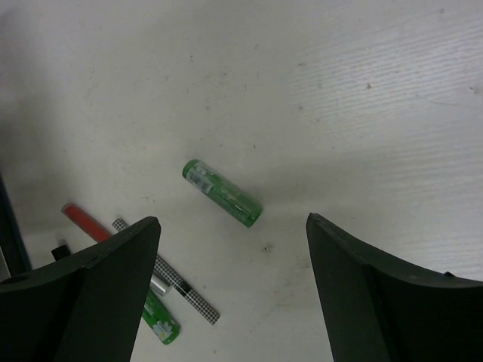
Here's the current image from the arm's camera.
From the camera's view, to which side is the gripper displaced from the red pencil seen at (84,222), right or left?
Answer:
right
If you push the red pencil seen at (84,222) sideways from its right side, as seen from the camera, does it move away from the gripper or toward the gripper?
Answer:
away from the gripper
The checkered pencil seen at (167,277) lands on which side, left or right, if the image is flipped top-to-bottom?
Answer:
left
